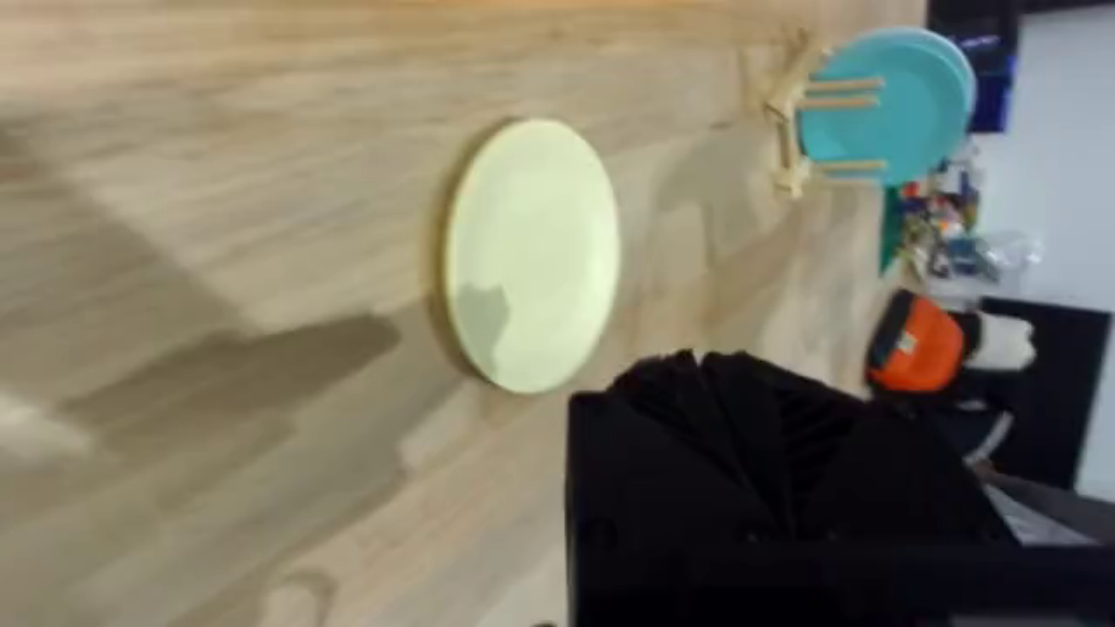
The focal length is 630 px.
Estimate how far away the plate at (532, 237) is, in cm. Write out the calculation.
Real size: about 11.6 cm
Opposite edges: (532, 119), (532, 392)
Apparent size = 392 - 119 = 273 px
Depth = focal length * real size / apparent size = 630 * 11.6 / 273 = 26.8 cm
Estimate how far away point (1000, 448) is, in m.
2.222
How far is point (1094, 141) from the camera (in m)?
2.053
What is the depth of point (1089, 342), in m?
2.084
